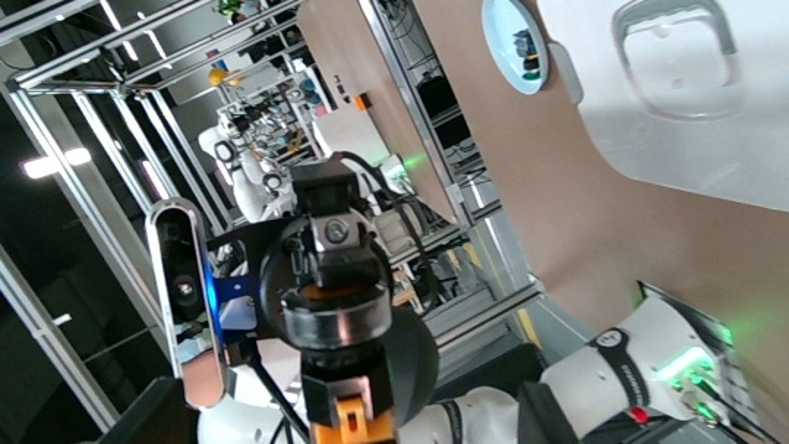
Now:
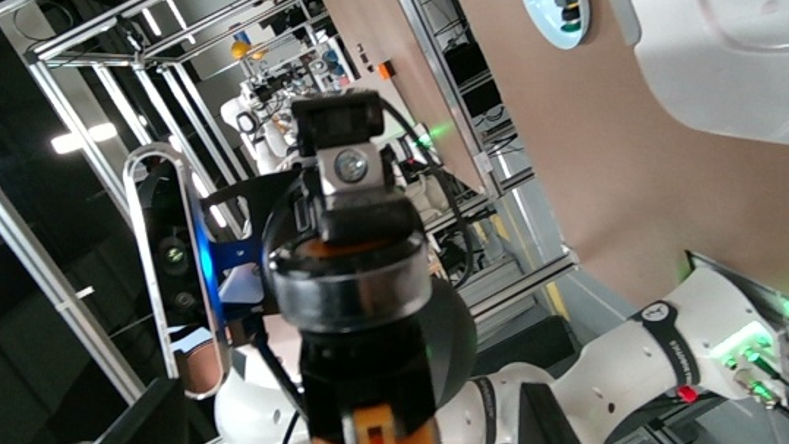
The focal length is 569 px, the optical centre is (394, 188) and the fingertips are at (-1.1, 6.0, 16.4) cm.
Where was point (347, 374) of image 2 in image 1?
[334, 377]
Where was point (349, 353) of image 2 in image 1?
[335, 363]
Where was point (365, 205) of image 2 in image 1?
[346, 262]
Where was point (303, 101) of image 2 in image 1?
[301, 180]
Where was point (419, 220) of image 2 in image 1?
[385, 267]
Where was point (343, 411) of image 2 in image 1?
[330, 402]
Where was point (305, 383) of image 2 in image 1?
[304, 384]
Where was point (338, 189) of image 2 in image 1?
[327, 248]
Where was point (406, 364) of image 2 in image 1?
[372, 370]
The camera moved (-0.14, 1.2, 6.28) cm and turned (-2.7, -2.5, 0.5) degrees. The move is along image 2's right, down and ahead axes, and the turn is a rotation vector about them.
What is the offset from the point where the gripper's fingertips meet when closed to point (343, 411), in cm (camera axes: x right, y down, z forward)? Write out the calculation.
In image 1: (330, 402)
Lens distortion: small, but the point shifts too little to triangulate reliably
Depth by eye ≈ 14.7 cm
Right of the camera = (x - centre x) * depth / focal length = (343 - 394) * 14.7 / 569 = -1.3 cm
Down from the camera = (y - centre y) * depth / focal length = (411 - 188) * 14.7 / 569 = 5.8 cm
Offset = (right, down, depth) - fingertips = (-1.3, 5.8, 14.7) - (-1.1, 6.0, 16.4) = (-0.2, -0.2, -1.7) cm
Between the fingers? yes
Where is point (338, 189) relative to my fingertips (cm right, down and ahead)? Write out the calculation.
In image 1: (327, 248)
Lens distortion: small
Without the rotation = (327, 248) rotated by (2.7, 2.5, -0.5) degrees = (353, 221)
Parallax in y = 221 - 189 = 32 px
Pixels from centre = 221 - 188 = 33 px
Depth = (focal length * move down - pixels from centre * move ahead) / parallax = (569 * 1.2 - 33 * 6.28) / 32 = (682.8 - 207.24) / 32 = 475.56 / 32 = 14.9 cm
Right of the camera = (x - centre x) * depth / focal length = (338 - 394) * 14.9 / 569 = -1.5 cm
Down from the camera = (y - centre y) * depth / focal length = (189 - 188) * 14.9 / 569 = 0.0 cm
Offset = (right, down, depth) - fingertips = (-1.5, 0.0, 14.9) - (-1.1, 6.0, 16.4) = (-0.4, -6.0, -1.5) cm
Between the fingers? no
